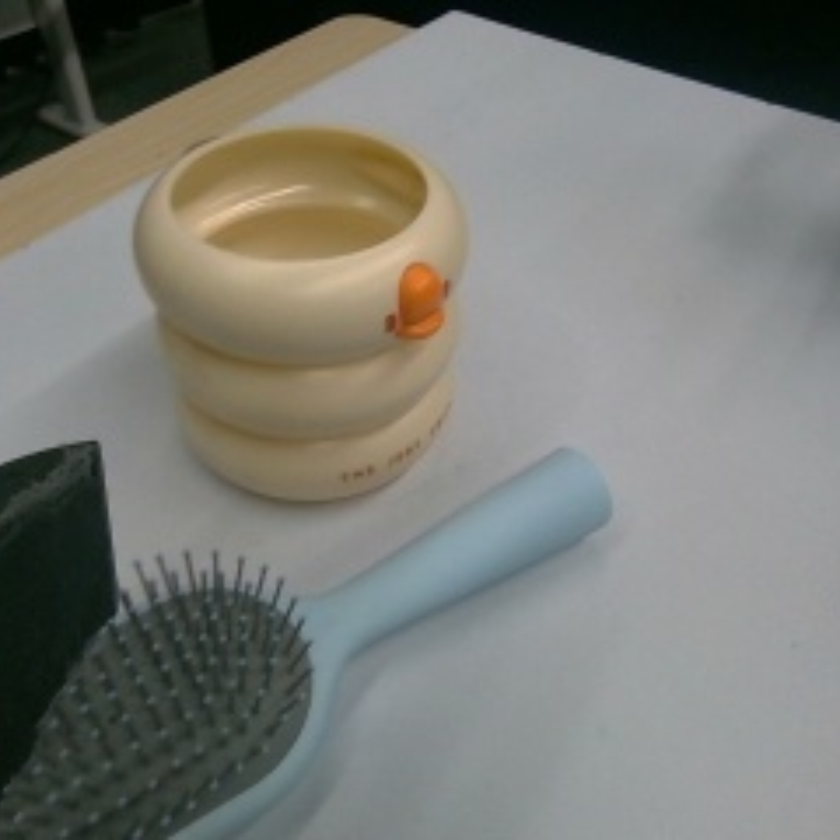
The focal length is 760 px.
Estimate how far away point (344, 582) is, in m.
0.234
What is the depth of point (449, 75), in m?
0.522
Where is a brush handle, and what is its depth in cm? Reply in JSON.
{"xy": [551, 505], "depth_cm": 24.9}
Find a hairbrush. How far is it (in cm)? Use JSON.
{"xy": [183, 726], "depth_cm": 19.3}
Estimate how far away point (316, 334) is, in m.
0.211
